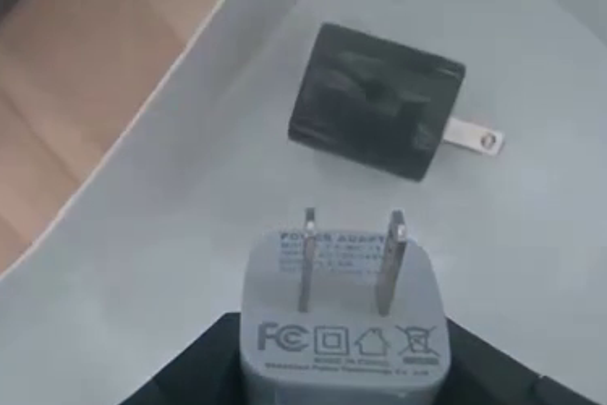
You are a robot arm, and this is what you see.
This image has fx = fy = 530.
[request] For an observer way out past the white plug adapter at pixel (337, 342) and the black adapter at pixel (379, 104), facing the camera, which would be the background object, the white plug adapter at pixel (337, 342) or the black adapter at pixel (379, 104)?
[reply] The white plug adapter
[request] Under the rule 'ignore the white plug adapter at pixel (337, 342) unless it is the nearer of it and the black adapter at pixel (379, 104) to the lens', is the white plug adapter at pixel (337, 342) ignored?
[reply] No
